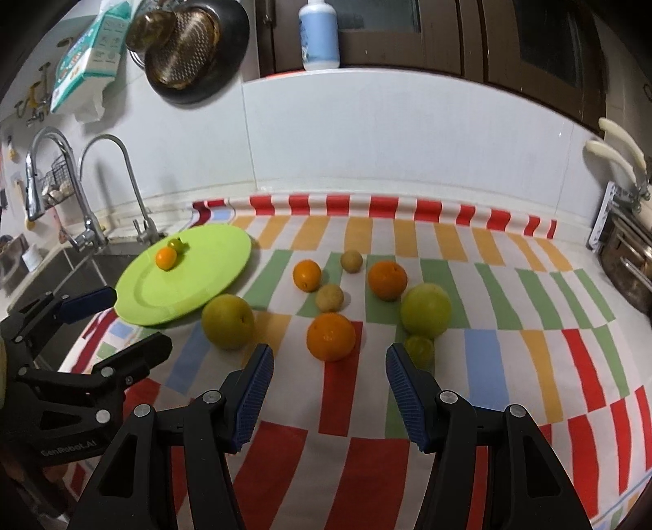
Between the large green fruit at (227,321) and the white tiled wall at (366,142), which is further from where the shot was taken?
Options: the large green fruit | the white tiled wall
the white tiled wall

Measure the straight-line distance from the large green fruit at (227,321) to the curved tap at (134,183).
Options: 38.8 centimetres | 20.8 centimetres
38.8 centimetres

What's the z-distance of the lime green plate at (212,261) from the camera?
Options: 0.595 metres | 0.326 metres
0.326 metres

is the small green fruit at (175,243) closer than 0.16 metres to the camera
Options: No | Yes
No

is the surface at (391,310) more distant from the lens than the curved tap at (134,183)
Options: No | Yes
No

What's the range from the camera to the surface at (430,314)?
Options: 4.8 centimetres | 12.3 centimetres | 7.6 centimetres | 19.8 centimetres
19.8 centimetres

